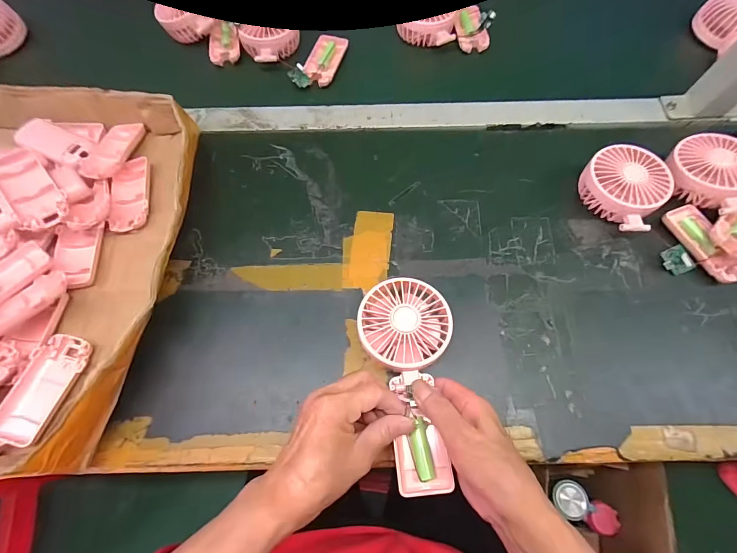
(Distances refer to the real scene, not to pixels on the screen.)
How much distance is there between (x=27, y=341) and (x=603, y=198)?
2.054ft

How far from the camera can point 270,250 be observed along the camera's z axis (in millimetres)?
406

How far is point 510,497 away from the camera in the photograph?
24.7cm

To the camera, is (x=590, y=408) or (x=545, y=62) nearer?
(x=590, y=408)

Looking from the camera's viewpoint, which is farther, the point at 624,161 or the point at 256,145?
the point at 256,145

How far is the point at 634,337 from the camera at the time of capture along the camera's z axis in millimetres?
365

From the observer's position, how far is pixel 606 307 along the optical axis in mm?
377

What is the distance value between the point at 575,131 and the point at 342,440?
18.72 inches

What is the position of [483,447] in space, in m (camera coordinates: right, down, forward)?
(0.083, 0.124, 0.256)

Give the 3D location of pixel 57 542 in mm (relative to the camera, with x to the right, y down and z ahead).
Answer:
(-713, 610, 810)

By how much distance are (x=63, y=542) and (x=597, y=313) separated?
119.4 centimetres

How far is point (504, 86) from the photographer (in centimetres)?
93.1

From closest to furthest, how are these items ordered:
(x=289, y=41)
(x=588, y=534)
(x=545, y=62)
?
(x=289, y=41), (x=588, y=534), (x=545, y=62)

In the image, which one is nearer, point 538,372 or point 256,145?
point 538,372

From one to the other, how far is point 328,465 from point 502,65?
1007mm

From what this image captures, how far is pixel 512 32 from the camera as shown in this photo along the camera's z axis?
852 millimetres

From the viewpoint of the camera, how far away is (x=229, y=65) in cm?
52.3

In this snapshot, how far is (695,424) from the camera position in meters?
0.330

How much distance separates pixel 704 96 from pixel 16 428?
0.825 metres

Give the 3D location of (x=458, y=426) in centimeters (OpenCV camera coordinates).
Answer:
(6.9, 11.5, 27.0)

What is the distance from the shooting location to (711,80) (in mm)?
433

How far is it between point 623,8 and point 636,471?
92.8 centimetres

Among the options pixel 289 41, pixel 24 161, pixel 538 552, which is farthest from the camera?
pixel 289 41
